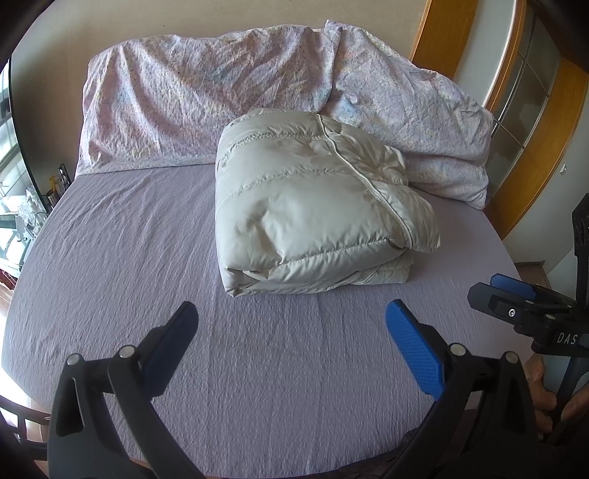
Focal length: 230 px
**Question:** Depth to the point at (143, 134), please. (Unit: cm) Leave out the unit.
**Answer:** 35.2

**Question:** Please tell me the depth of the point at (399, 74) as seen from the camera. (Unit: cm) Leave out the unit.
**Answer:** 36.8

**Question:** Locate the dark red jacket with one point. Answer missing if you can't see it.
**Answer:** missing

